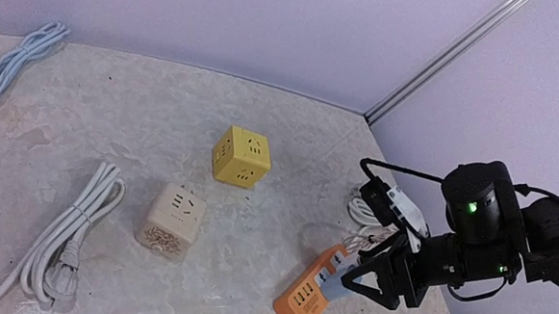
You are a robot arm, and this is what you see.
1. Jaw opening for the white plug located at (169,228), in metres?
~0.055m
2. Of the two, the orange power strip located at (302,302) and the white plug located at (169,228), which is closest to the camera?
the white plug
